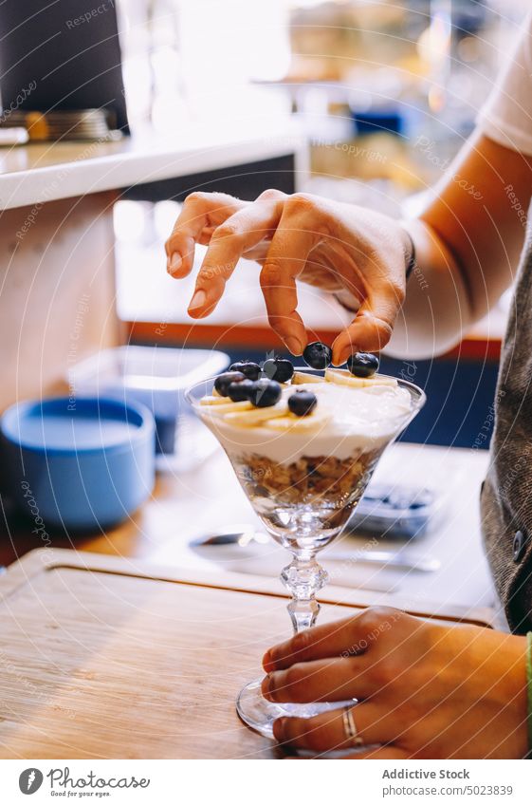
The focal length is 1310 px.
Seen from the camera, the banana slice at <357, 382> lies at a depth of 619 mm.
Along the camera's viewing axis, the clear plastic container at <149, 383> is 1049 mm out.
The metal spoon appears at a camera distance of 841 mm.
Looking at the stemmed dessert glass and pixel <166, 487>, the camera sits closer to the stemmed dessert glass.
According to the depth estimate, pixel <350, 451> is 582 mm from the camera.
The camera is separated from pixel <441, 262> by 806 mm.
